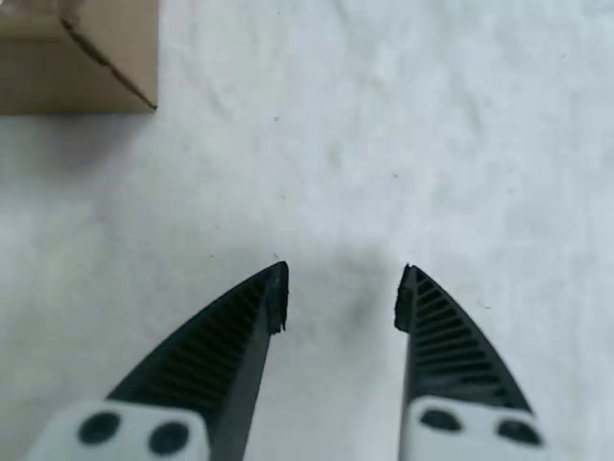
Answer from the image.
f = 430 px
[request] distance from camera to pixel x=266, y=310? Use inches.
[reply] Around 4.7 in
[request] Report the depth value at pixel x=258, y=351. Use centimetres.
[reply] Around 11.4 cm
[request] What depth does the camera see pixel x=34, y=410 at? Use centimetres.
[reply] Around 15.0 cm
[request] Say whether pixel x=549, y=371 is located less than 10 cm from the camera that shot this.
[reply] No
